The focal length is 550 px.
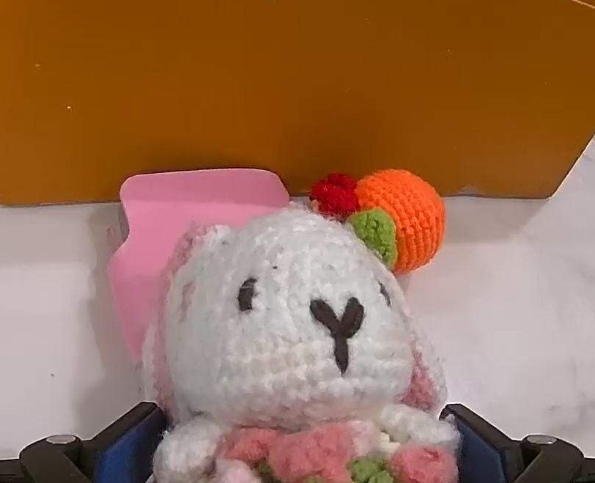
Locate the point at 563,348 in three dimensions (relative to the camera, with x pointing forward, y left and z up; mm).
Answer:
(221, -119, -46)

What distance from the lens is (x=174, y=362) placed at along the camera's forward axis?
120 mm

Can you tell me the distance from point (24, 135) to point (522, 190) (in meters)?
0.244

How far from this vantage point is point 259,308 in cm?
11.2

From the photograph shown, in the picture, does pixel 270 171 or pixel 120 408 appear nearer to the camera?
pixel 120 408

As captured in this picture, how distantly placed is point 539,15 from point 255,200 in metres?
0.137

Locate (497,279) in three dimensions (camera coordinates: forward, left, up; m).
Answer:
(0.240, -0.092, -0.017)

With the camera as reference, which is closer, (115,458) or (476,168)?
(115,458)

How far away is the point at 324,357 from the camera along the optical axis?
4.19 inches

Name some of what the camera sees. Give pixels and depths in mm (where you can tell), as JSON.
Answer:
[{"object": "orange box", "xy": [277, 65], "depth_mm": 188}, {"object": "orange crocheted fruit", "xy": [401, 219], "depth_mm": 199}, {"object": "pink card", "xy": [174, 226]}, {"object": "white crocheted bunny", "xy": [299, 336], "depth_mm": 108}]

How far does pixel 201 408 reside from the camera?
11.2 cm

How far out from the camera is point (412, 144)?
234 mm

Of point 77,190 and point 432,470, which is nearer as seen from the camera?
point 432,470

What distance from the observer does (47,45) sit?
158mm

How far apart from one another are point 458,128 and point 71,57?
0.530 feet

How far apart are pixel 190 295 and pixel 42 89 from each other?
4.02 inches

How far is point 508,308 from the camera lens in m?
0.229

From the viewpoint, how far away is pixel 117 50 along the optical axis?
0.550 feet
